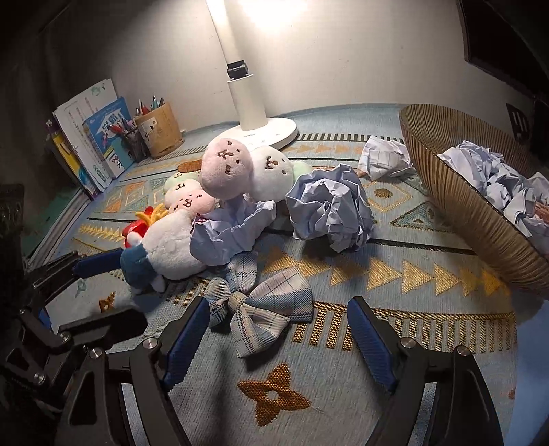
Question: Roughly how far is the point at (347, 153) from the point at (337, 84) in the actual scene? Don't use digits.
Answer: Seventeen centimetres.

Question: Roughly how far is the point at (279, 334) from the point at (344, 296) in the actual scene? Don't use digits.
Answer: Five centimetres.

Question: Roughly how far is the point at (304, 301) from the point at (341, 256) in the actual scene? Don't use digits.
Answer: Five centimetres.

